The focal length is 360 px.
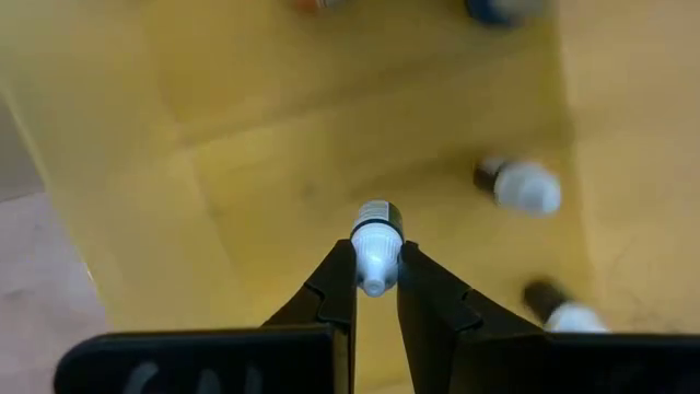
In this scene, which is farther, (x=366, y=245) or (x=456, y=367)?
(x=366, y=245)

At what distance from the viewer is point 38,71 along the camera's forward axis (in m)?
0.156

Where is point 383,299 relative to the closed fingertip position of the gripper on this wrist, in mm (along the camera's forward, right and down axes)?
(66, 5, 30)

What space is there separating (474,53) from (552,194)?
6.9cm

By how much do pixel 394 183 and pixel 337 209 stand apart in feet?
0.098

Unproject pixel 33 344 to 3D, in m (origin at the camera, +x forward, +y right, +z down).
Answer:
(0.186, -0.170, 0.076)

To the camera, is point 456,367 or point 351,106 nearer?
point 456,367

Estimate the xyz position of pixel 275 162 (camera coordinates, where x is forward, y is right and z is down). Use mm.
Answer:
(166, -36, -18)

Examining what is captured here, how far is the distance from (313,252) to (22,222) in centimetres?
14.3

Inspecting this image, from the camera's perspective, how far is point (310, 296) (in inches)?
2.78

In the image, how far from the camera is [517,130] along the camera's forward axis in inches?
6.14

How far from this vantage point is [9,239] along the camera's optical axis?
17.4cm

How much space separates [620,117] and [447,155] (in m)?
0.077

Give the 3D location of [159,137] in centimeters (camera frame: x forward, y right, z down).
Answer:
(16.1, -8.9, -2.9)

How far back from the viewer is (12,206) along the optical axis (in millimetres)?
170

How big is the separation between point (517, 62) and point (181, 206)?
165 millimetres

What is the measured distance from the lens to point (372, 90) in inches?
6.10

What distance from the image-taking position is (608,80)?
0.495 ft

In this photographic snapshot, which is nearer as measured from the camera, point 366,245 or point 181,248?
point 366,245

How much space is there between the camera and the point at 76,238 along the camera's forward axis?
6.81 inches

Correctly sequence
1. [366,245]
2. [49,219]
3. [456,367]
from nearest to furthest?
[456,367] < [366,245] < [49,219]

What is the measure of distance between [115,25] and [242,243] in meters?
0.109

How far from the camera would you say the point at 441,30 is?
148 mm

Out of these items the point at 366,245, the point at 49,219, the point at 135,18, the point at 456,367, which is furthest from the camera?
the point at 49,219

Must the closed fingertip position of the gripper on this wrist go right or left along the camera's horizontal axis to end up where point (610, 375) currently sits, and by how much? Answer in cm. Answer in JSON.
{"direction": "right", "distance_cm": 1.8}

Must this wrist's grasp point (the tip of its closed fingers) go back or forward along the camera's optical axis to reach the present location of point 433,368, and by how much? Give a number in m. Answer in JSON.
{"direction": "back", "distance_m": 0.036}

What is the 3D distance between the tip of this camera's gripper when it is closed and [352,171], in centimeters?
6.5
